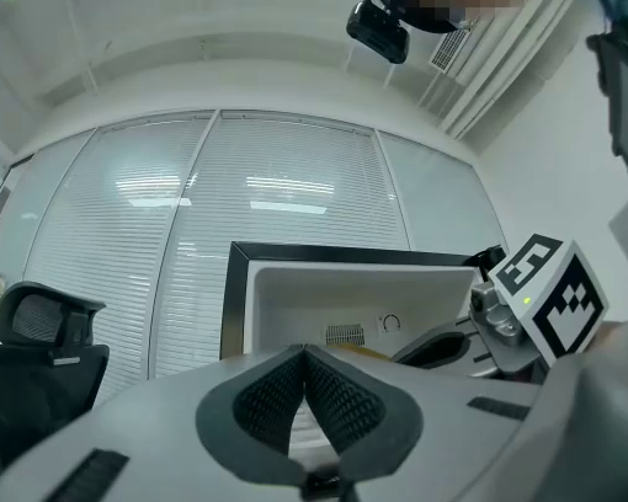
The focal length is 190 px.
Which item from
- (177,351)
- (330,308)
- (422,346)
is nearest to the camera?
(422,346)

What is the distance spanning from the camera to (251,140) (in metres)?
0.918

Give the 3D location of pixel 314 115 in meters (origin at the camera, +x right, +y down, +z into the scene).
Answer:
(0.017, -0.904, 1.077)

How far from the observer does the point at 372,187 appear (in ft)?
3.150

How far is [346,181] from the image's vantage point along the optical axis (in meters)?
0.935

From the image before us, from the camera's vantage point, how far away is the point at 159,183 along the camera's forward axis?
2.347 feet

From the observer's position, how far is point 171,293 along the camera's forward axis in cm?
58.2

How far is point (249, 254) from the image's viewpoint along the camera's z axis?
193 millimetres

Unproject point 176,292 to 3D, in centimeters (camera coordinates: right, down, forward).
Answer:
(-51.6, 15.7, 58.9)

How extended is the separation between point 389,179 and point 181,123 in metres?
1.346

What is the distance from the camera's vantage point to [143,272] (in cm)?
57.4

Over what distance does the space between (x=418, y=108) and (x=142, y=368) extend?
2.752 metres

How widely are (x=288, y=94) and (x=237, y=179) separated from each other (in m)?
0.914

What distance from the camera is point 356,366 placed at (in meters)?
0.081

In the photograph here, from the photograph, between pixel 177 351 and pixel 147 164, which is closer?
pixel 177 351

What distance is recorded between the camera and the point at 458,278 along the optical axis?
0.917 ft

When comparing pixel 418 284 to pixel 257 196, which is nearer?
pixel 418 284

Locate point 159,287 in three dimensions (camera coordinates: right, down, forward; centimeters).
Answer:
(-59.2, 14.1, 57.5)

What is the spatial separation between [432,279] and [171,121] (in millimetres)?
1571

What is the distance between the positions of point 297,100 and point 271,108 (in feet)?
0.779

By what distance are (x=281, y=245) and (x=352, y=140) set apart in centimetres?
115.7

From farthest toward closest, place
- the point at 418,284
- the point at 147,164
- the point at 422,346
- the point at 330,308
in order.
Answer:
the point at 147,164 > the point at 330,308 > the point at 418,284 > the point at 422,346

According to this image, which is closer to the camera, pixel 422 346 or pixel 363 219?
pixel 422 346
